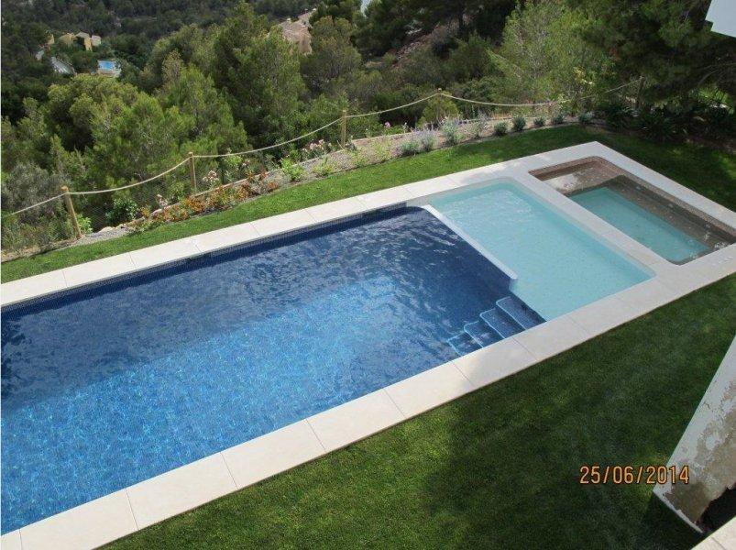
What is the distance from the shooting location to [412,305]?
897 centimetres

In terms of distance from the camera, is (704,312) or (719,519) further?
(704,312)

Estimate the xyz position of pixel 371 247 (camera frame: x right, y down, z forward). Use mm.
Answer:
(61, -448, 10141)

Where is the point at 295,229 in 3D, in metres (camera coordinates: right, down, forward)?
(-1.19, -0.75, 10.09)

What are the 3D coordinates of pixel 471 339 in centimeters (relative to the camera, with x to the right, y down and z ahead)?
(142, 89, 841)

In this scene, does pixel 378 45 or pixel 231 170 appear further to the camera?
pixel 378 45

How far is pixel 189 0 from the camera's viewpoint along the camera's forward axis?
62375 mm

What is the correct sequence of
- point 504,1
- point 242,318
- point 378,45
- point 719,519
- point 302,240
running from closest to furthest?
point 719,519 < point 242,318 < point 302,240 < point 504,1 < point 378,45

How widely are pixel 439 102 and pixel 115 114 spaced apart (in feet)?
29.0

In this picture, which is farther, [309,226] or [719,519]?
[309,226]

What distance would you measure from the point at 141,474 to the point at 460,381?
3708 millimetres

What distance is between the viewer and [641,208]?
11.5 meters

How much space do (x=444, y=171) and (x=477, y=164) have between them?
0.78 metres

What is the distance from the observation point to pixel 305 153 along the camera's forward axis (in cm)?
1350

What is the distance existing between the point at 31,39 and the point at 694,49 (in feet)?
160

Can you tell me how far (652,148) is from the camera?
13.3 meters

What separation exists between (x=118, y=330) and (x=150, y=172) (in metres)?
4.91

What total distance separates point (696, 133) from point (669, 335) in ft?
25.3

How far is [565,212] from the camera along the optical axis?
35.6 ft

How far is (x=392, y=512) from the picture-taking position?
5906 mm

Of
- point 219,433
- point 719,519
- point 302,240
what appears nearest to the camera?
point 719,519

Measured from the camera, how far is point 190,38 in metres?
30.8

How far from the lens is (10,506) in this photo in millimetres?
6113
